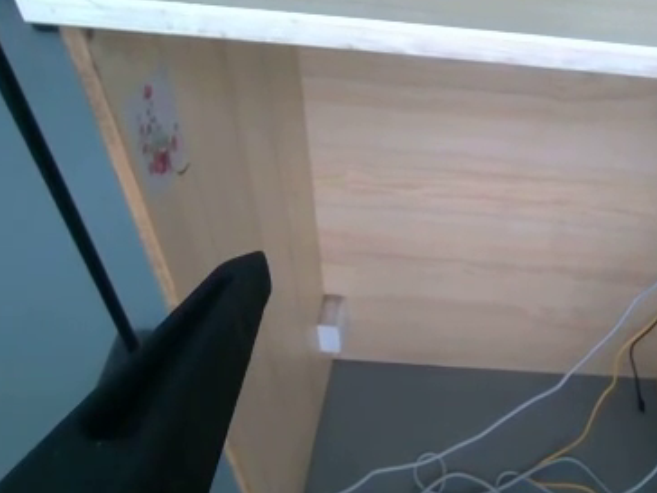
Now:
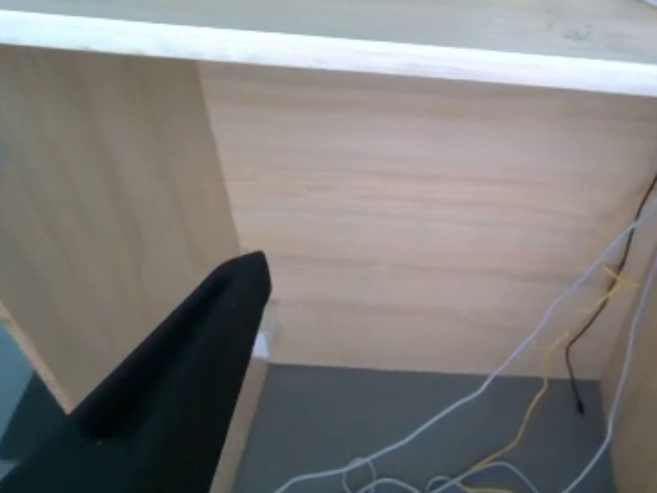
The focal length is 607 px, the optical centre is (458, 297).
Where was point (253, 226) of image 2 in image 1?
[336, 223]
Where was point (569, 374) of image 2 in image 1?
[633, 373]
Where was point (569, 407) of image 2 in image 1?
[631, 405]
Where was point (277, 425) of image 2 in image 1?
[346, 419]
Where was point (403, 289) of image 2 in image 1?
[476, 287]
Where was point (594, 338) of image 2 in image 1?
out of view
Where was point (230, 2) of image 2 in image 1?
[476, 5]
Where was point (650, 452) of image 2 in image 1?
out of view
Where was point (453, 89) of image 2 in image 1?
[550, 90]
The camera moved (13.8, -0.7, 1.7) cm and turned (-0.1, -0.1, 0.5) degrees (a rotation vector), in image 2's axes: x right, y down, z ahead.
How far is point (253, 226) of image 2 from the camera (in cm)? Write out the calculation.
Same point in image 1: (336, 223)
Lens distortion: small
With the camera's turn undone = (336, 223) rotated by (0.1, 0.1, -0.5) degrees = (336, 223)
Disparity in x = 336 - 253 = 83 px
Pixels from centre = 336 - 458 = -122 px
Depth = (focal length * move right - pixels from centre * move ahead) / disparity = (607 * 13.8 - (-122) * 1.7) / 83 = (8376.6 - (-207.4)) / 83 = 8584 / 83 = 103.4 cm
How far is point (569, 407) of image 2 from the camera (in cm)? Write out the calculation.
Same point in image 1: (631, 405)
Lens distortion: small
With the camera's turn undone = (631, 405) rotated by (0.1, 0.1, -0.5) degrees = (633, 402)
Disparity in x = 633 - 569 = 64 px
Pixels from centre = 633 - 458 = 175 px
Depth = (focal length * move right - pixels from centre * move ahead) / disparity = (607 * 13.8 - 175 * 1.7) / 64 = (8376.6 - 297.5) / 64 = 8079.1 / 64 = 126.2 cm
